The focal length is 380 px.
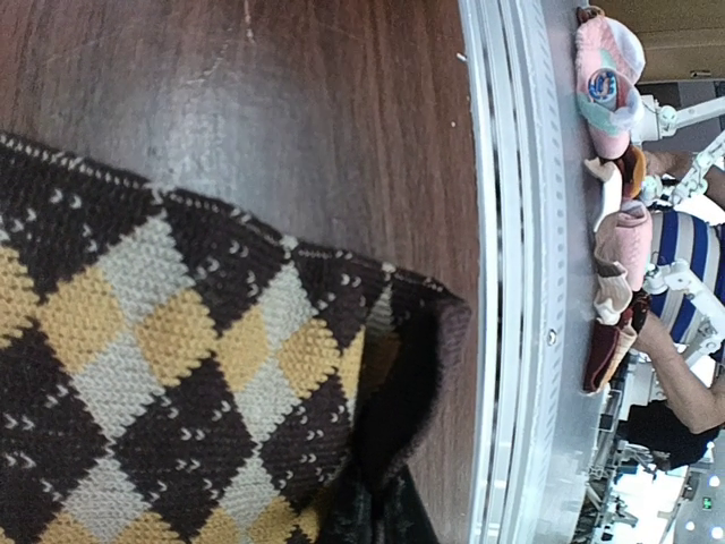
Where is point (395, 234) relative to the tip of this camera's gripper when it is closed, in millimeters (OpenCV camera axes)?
(5, -66, 9)

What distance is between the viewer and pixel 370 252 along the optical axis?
95 mm

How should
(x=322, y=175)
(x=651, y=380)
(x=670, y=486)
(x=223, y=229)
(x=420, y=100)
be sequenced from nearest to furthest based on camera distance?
(x=223, y=229) → (x=322, y=175) → (x=420, y=100) → (x=651, y=380) → (x=670, y=486)

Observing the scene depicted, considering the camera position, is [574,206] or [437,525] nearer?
[437,525]

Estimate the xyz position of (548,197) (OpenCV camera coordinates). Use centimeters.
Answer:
(10.2, -4.9, 20.1)

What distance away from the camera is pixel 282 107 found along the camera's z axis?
0.236ft

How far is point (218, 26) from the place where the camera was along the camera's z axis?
0.191 feet

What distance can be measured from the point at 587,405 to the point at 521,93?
1.241 ft

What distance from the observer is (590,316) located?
1.110ft

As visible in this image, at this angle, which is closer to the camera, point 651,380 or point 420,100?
point 420,100

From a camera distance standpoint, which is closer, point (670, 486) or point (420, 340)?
point (420, 340)

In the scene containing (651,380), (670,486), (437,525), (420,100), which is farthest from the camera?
(670,486)

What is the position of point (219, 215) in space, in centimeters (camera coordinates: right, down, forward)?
(-2.6, -1.1, 6.0)

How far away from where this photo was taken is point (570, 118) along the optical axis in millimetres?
256

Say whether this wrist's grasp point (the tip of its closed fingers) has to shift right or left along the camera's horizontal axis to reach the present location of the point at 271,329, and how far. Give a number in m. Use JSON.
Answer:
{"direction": "left", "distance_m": 0.020}

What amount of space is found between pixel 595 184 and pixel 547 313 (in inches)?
8.85

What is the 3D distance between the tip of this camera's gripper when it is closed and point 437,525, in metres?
0.069

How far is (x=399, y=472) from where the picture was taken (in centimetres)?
8.1

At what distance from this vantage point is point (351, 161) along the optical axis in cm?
8.8

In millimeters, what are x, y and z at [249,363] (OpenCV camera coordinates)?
(-22, 14, 64)

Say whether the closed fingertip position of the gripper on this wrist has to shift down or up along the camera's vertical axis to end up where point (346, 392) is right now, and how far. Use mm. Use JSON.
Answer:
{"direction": "up", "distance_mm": 29}

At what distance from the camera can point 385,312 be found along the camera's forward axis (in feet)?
0.284

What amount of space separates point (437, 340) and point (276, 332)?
0.033 metres

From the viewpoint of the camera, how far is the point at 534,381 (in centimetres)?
19.8

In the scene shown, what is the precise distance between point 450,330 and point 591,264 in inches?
12.55

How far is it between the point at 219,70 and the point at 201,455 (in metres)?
0.069

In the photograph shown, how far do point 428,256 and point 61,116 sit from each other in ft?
0.328
